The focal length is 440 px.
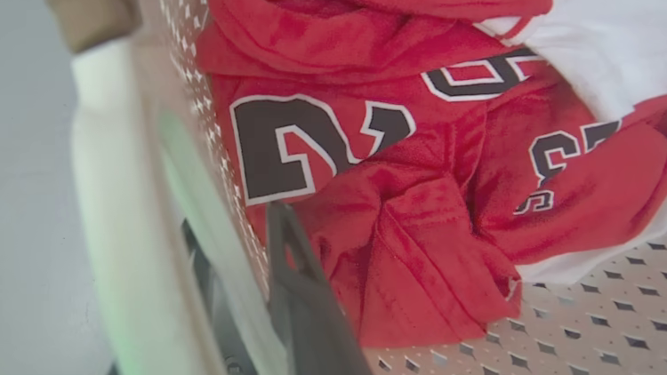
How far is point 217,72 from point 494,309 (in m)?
0.187

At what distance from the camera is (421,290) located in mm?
239

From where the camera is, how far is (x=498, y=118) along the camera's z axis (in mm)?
248

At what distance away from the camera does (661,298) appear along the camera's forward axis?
0.241 metres

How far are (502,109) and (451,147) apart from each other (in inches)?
1.39

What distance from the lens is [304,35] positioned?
0.172 m

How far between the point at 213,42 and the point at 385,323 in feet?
0.553

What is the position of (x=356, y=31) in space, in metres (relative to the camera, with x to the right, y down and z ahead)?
(0.009, -0.063, 0.178)

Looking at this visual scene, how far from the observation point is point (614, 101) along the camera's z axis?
0.229 metres

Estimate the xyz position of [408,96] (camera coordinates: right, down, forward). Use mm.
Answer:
(32, -39, 195)

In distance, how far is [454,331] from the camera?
246 millimetres

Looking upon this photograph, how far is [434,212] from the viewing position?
9.46 inches

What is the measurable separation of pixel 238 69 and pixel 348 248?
0.370 feet

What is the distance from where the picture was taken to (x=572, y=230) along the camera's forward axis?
9.91 inches

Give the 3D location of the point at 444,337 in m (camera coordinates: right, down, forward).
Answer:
(0.059, 0.080, 0.247)

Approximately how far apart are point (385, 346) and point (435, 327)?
0.029 m

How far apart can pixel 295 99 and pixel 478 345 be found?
17.1cm

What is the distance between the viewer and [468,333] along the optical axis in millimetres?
248
